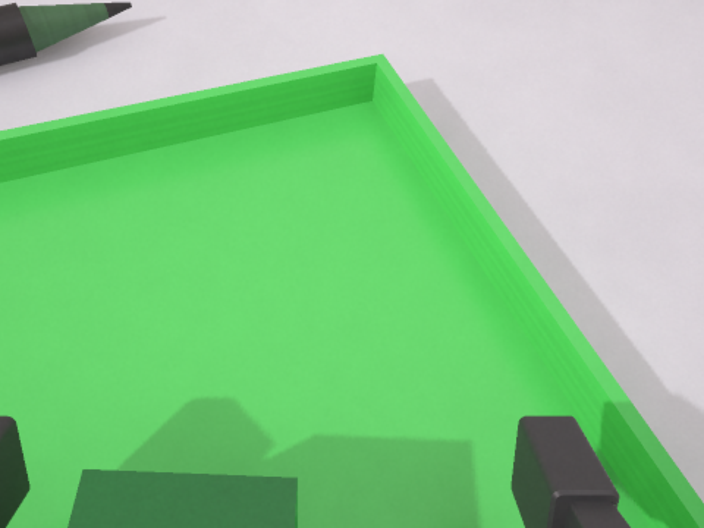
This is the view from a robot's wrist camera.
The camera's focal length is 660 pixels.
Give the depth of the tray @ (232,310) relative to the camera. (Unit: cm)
15.6 cm

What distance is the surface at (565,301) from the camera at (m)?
0.168 m

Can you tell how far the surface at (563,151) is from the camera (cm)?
20.2 cm

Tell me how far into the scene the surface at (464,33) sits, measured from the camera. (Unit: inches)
9.4 in

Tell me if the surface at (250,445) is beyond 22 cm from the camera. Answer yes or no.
no

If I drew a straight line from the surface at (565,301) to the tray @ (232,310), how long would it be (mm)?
83 mm

